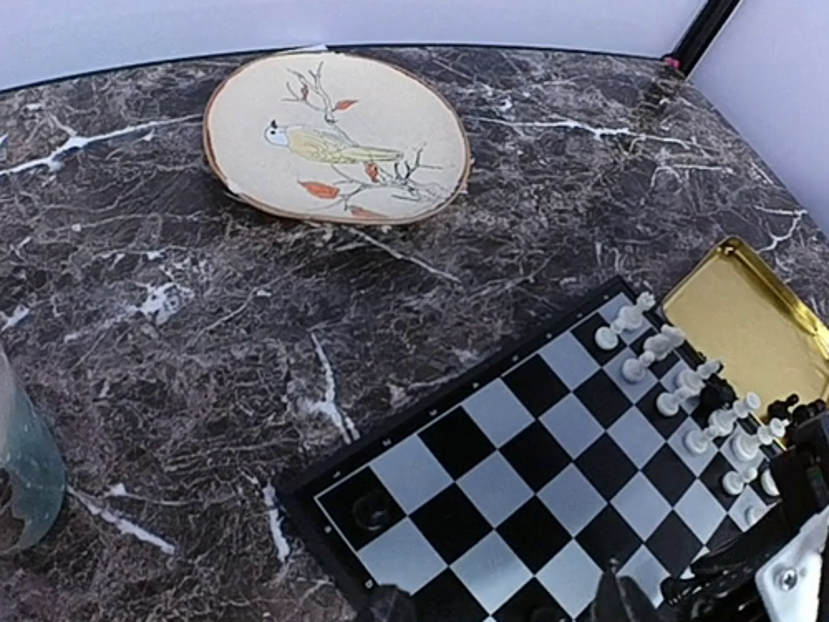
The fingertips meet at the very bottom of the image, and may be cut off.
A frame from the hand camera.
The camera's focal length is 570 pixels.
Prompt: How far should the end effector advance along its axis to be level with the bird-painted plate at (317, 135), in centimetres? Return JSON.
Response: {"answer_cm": 34.8}

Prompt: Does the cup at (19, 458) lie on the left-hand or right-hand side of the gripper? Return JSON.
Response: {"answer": "left"}

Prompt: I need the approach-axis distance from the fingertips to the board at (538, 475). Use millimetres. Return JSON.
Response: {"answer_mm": 173}

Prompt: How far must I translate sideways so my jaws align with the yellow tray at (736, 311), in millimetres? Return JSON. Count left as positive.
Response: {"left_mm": -208}

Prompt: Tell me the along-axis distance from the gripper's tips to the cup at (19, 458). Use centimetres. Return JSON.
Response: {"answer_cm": 5.7}

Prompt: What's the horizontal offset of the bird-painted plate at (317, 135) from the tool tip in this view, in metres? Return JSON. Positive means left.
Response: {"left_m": 0.134}

